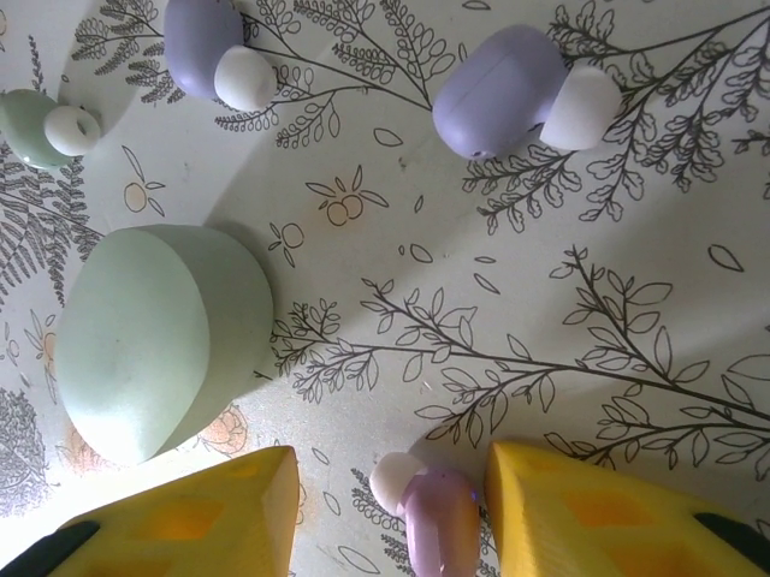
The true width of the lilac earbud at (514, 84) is 2 centimeters.
